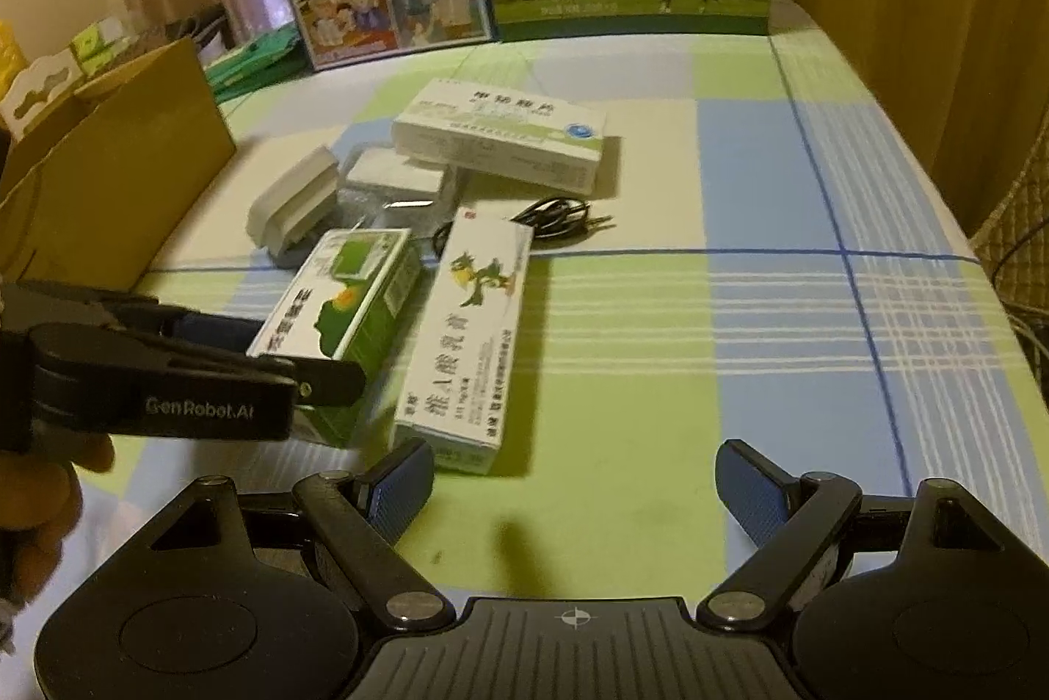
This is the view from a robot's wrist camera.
Estimate the camera's range to the green-and-white box located at (512, 134).
That's 0.302 m.
To pick up the long narrow ointment box located at (451, 402), how wide is it across?
Around 0.040 m, I'd say.
I'd like the distance from the camera to the long narrow ointment box located at (451, 402).
The camera is 0.196 m from the long narrow ointment box located at (451, 402).
